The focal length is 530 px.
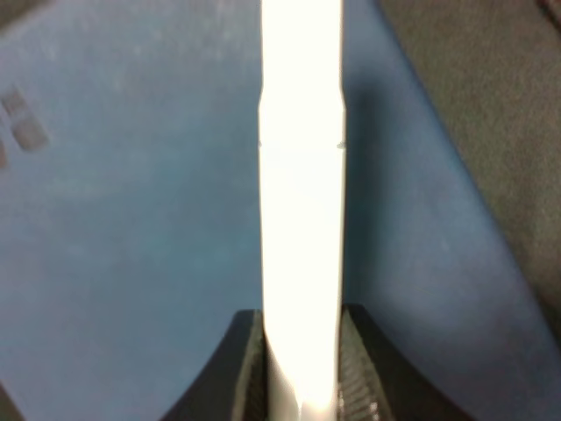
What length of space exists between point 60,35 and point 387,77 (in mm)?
95

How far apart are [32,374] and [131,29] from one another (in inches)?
4.38

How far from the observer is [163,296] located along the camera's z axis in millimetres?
164

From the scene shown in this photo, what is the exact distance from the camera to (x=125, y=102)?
15.6cm

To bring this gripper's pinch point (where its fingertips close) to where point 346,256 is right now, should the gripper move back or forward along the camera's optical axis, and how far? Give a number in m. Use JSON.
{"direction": "forward", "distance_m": 0.037}

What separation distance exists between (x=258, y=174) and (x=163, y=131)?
1.20 inches

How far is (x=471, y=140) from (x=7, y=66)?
142 mm

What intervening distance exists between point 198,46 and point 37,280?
0.086m

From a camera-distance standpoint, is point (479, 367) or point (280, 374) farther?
point (479, 367)

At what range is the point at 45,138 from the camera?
0.158 meters

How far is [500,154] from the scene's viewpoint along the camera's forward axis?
171 mm

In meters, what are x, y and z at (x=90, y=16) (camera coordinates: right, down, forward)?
(-0.056, -0.056, 0.153)

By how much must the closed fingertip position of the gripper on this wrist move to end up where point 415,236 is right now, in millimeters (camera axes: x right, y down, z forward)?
(36, -23, 37)

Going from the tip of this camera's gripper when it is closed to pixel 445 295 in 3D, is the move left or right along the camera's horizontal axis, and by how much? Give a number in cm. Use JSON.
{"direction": "right", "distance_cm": 4.6}

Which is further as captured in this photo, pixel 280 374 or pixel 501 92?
pixel 501 92

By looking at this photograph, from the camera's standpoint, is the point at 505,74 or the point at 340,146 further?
the point at 505,74

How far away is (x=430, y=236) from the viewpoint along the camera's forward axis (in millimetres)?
161

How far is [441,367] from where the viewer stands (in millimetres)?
166

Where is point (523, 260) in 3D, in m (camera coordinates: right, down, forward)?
(0.078, 0.015, 0.175)

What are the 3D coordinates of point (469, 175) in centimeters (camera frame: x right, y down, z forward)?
(5.5, -1.1, 16.0)

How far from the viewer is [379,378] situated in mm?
88

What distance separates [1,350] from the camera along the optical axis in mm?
169

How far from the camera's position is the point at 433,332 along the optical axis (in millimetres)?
165

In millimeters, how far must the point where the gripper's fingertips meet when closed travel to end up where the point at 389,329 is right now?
50

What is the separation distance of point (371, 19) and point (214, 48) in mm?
46
